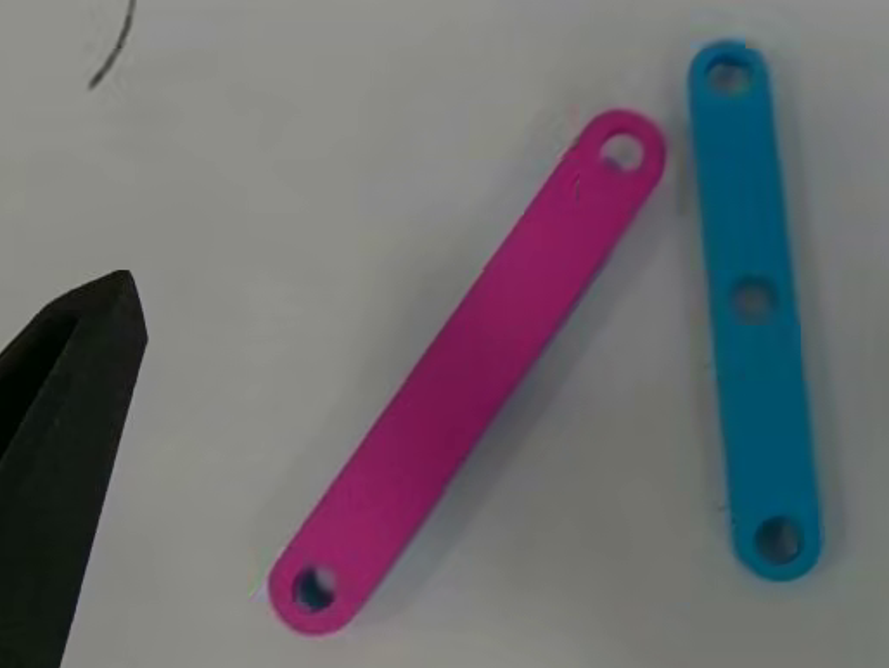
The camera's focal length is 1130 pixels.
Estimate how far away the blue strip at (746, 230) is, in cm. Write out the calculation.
Real size ≈ 11.7 cm
Opposite edges: (727, 41), (781, 578)
Apparent size = sqrt((781 - 727)^2 + (578 - 41)^2) = 540 px
Distance from the camera = focal length * real size / apparent size = 1130 * 11.7 / 540 = 24.5 cm
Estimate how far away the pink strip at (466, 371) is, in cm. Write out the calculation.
Real size ≈ 2.0 cm
Opposite edges: (429, 345), (505, 399)
Apparent size = sqrt((505 - 429)^2 + (399 - 345)^2) = 93 px
Distance from the camera = focal length * real size / apparent size = 1130 * 2.0 / 93 = 24.3 cm
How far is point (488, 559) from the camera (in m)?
0.240
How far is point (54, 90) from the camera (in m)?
0.278
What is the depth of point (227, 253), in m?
0.262
